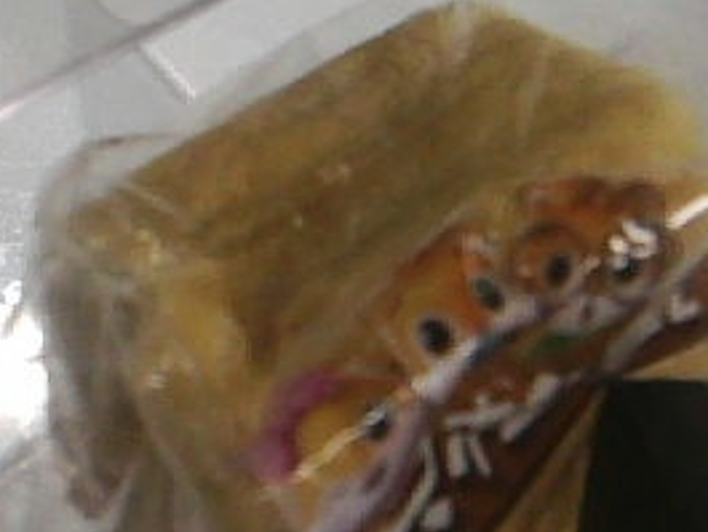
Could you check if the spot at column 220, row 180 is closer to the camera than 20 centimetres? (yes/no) yes
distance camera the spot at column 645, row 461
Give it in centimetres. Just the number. 10.2
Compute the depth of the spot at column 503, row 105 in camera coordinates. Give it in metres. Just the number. 0.122
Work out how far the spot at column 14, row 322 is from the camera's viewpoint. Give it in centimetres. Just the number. 29.7
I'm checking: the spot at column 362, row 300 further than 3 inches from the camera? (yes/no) yes
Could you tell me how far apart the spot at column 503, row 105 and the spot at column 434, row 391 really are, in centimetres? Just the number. 3.0
